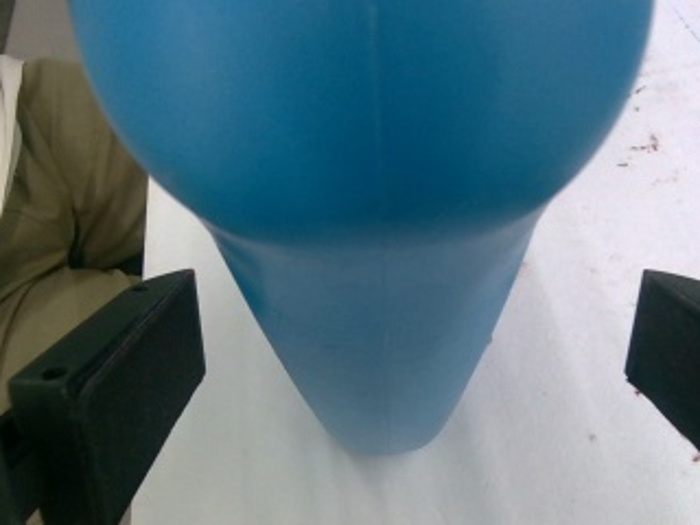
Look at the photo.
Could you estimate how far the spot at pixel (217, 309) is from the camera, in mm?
198 mm.
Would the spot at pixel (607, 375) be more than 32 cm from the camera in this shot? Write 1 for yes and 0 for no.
0
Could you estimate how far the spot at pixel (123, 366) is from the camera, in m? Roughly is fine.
0.07 m.
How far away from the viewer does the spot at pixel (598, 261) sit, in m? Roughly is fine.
0.20 m.
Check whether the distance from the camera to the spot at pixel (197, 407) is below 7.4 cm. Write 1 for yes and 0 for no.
0
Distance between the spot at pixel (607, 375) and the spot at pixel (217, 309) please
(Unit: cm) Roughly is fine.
15 cm.
